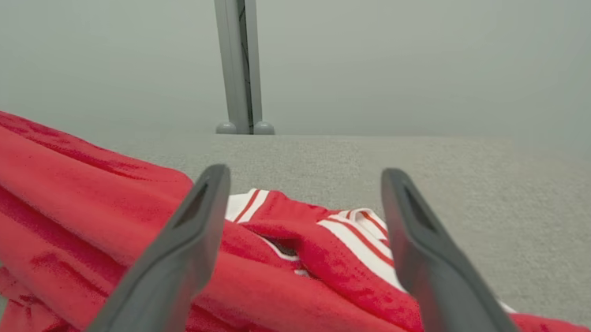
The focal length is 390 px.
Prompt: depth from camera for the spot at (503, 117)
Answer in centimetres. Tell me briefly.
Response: The z-distance from the camera to the spot at (503, 117) is 66.5 cm.

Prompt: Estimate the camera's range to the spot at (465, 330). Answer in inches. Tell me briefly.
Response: Seen from the camera, the spot at (465, 330) lies at a depth of 2.5 in.

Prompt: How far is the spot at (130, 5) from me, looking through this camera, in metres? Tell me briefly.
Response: The spot at (130, 5) is at a depth of 0.618 m.

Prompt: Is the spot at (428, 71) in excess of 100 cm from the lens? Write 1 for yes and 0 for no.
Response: 0

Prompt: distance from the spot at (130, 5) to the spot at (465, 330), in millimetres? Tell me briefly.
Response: The Euclidean distance from the spot at (130, 5) to the spot at (465, 330) measures 689 mm.

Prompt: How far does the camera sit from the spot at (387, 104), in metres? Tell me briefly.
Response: From where the picture was taken, the spot at (387, 104) is about 0.673 m away.

